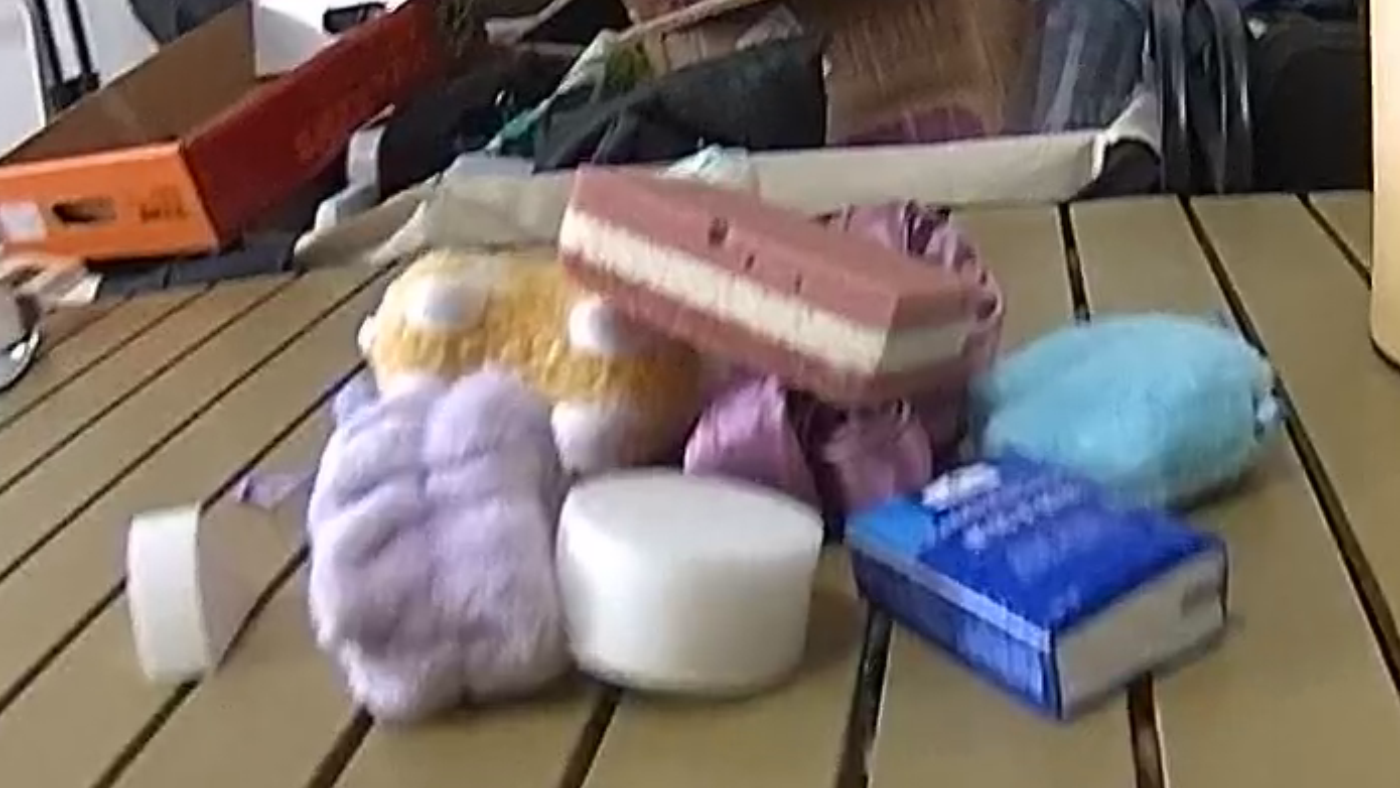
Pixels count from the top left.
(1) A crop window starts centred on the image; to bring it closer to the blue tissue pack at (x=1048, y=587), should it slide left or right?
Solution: right
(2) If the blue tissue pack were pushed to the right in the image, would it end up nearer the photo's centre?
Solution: no
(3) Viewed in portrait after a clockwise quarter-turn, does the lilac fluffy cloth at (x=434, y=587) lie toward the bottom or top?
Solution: top
